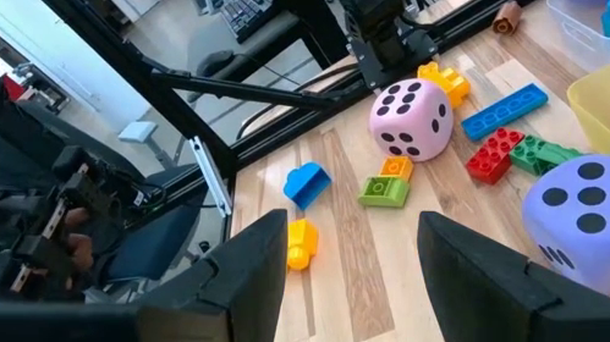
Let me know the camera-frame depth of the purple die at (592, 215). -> 10.6 inches
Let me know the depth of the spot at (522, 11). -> 23.2 inches
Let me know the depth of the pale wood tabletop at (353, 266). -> 18.2 inches
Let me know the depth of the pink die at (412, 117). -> 18.3 inches
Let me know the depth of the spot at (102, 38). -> 23.1 inches
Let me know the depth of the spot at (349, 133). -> 25.3 inches
